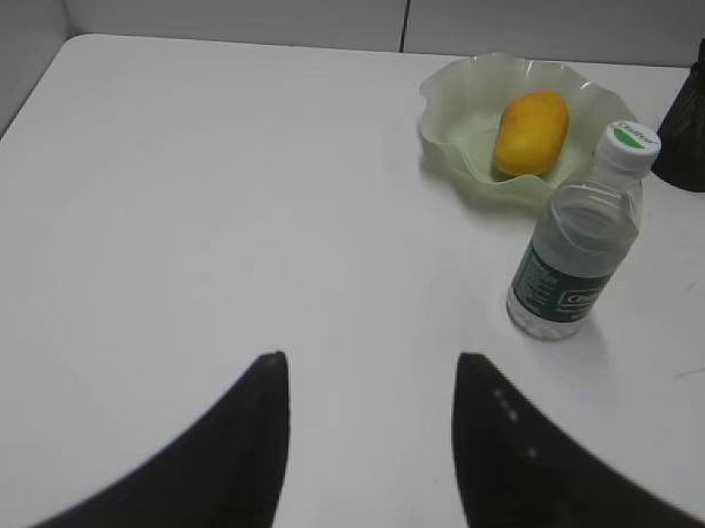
Operator: Is the distance from the camera to point (662, 372) greater than the distance to point (680, 247)? (yes/no)
Robot: No.
Operator: Point (432, 175) vs point (632, 412): is the first one farther from the camera? (yes/no)
Robot: Yes.
Operator: point (579, 142) further than 1.2m from cam
(yes/no)
Robot: No.
Operator: distance from camera to point (74, 102) in metres? Tell me briefly.
Robot: Roughly 0.579m from the viewpoint.
Operator: Camera-to-point (328, 172) range in metres? Answer in a sentence.
Robot: Point (328, 172) sits about 0.535m away.
Operator: Now find how far point (632, 412) is from point (328, 172). Measure in metres. Tell me briefly.
Robot: ~0.319m
